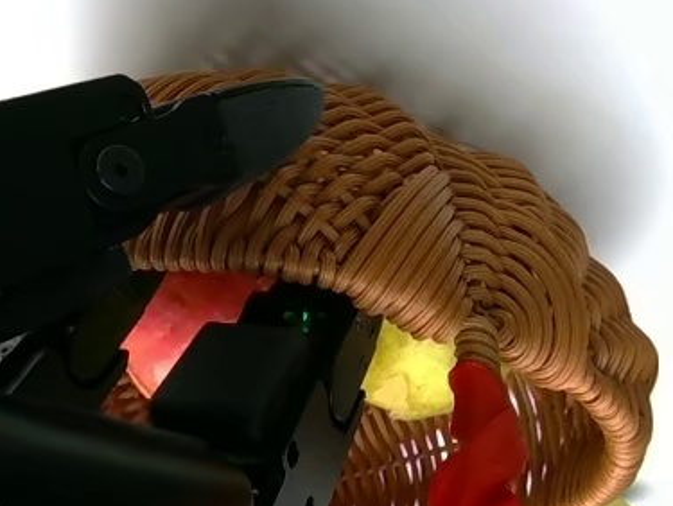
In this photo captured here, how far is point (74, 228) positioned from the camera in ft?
0.270

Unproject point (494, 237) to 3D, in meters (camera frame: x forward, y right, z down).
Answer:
(0.142, 0.031, -0.003)

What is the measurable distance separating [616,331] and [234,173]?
4.10 inches

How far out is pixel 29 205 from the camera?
79 millimetres

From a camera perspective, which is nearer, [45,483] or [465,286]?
[45,483]

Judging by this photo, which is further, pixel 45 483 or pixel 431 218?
pixel 431 218

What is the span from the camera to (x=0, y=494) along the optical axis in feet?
0.218

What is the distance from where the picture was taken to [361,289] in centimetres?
13.0

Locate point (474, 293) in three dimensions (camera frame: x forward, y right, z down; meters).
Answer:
(0.140, 0.026, 0.008)

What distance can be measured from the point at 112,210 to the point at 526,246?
0.291 ft

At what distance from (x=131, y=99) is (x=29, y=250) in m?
0.023

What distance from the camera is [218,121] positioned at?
95 mm

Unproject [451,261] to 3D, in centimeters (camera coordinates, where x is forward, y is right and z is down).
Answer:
(13.7, 2.1, 0.2)

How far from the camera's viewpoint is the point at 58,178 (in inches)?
3.18

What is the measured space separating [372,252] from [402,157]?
2.2 cm

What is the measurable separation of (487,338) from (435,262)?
1.8 centimetres

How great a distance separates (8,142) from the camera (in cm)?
7.8

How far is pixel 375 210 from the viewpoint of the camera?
13.5 cm

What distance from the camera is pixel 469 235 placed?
0.141 metres

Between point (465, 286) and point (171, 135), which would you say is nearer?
point (171, 135)

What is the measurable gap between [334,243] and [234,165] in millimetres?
40
